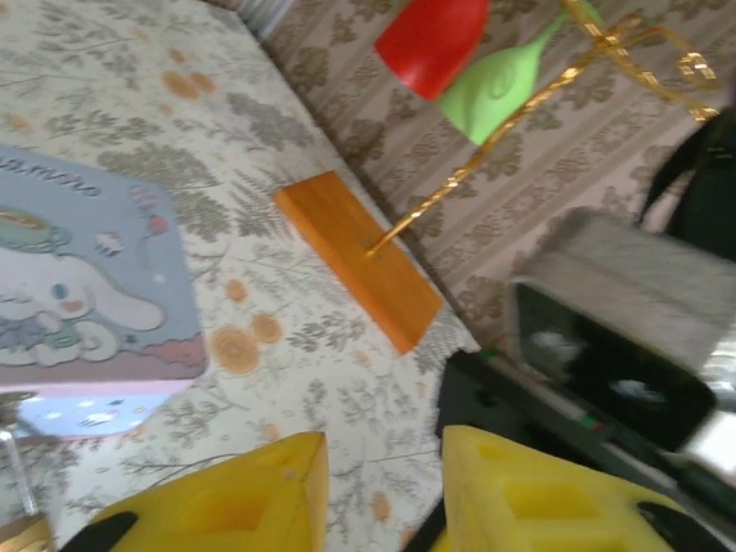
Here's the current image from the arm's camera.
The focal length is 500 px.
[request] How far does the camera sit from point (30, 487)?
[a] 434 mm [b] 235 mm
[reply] [b]
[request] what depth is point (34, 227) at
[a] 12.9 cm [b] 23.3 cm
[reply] [b]
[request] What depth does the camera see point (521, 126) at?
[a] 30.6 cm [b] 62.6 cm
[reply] [b]
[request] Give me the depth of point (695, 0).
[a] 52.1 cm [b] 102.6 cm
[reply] [a]
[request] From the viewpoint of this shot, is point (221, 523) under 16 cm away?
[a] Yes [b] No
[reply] [a]
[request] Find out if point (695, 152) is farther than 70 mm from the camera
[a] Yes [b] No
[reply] [a]
